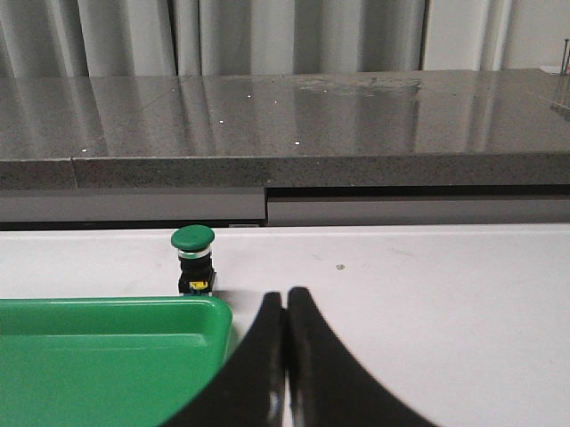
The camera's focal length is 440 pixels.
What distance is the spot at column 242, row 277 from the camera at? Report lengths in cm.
47 cm
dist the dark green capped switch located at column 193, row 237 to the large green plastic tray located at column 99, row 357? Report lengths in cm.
12 cm
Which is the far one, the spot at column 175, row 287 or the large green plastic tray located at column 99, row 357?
The spot at column 175, row 287
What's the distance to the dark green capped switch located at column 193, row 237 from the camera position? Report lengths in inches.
15 in
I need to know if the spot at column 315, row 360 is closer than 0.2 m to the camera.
Yes
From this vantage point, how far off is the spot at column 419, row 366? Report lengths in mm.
350 mm
